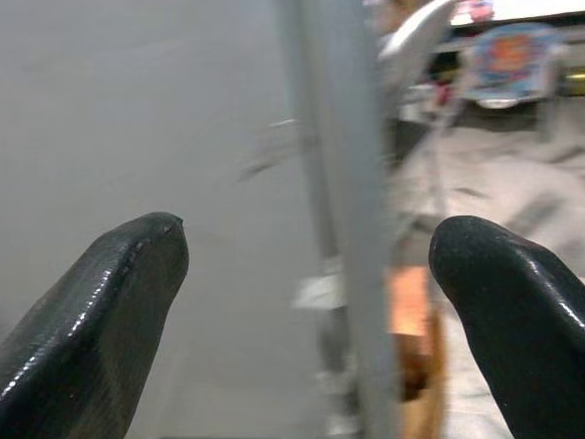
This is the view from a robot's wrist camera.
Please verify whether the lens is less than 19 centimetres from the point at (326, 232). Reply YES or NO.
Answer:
NO.
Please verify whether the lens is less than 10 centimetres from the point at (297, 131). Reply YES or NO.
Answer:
NO.
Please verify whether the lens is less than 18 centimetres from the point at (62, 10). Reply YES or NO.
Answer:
NO.
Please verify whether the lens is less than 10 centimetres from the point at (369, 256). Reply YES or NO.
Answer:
NO.
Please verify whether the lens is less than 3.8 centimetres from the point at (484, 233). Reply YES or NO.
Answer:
NO.
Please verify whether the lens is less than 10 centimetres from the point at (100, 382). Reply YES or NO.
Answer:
YES.
